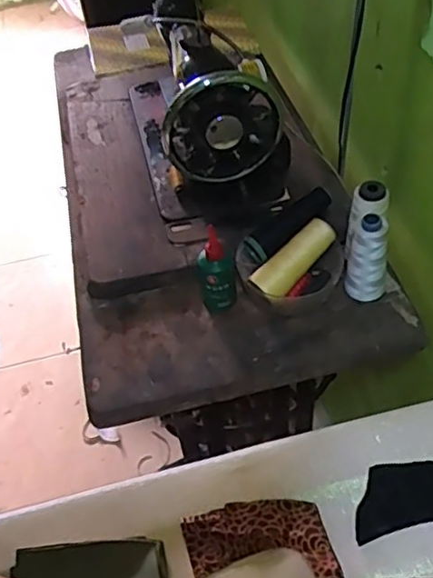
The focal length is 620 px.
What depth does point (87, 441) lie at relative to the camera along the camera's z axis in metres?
1.489

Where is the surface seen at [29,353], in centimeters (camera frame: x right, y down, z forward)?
(-52.1, 18.1, 173.8)

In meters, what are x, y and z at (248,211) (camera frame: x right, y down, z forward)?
(0.044, -0.108, 0.862)

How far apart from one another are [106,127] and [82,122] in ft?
0.162

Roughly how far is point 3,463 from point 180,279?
0.953m

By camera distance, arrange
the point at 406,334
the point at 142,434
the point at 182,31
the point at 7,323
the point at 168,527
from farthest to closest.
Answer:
the point at 7,323 → the point at 142,434 → the point at 182,31 → the point at 406,334 → the point at 168,527

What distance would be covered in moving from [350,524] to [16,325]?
4.762 feet

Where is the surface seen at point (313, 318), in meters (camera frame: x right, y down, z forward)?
(0.115, 0.035, 0.735)

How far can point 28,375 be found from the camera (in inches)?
65.89

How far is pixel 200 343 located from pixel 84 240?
233 mm

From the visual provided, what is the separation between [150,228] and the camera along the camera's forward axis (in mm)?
833

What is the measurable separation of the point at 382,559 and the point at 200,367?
0.267 meters

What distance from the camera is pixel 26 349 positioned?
174.8 centimetres

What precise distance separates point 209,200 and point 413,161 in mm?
267

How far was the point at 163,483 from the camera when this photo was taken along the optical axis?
599 mm

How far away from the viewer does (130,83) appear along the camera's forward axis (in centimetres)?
109.5

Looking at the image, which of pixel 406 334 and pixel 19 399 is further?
pixel 19 399

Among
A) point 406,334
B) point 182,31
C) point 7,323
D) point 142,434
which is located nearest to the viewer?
point 406,334

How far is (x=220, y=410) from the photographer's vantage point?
1097 millimetres

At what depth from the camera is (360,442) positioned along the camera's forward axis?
60.4cm

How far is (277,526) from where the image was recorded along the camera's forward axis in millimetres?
564

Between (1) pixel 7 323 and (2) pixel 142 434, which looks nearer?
(2) pixel 142 434

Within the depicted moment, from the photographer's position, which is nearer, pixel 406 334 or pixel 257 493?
pixel 257 493
